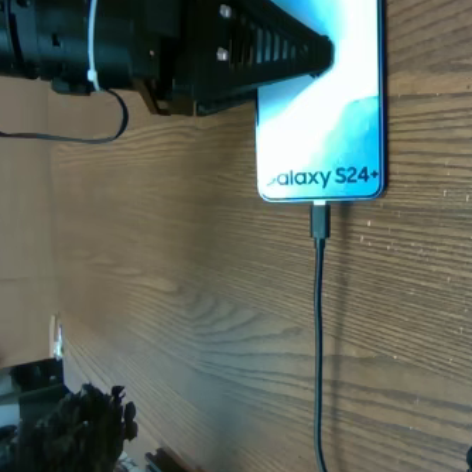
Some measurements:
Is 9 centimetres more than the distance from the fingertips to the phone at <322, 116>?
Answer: No.
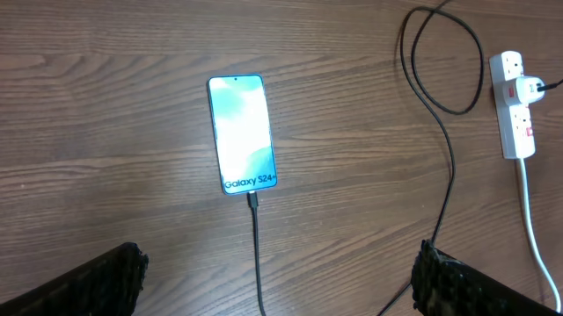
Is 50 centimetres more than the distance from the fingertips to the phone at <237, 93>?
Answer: Yes.
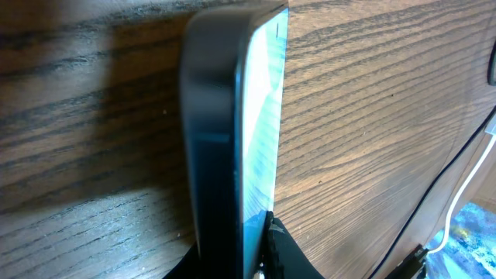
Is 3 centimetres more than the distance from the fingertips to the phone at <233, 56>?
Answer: No.
